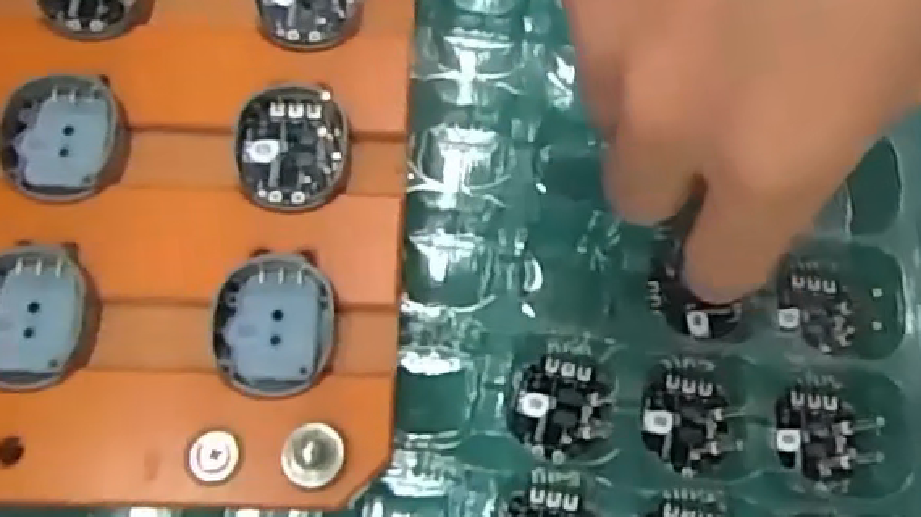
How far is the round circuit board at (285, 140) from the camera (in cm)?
21.5
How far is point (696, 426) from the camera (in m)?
0.234
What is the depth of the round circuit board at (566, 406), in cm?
23.5
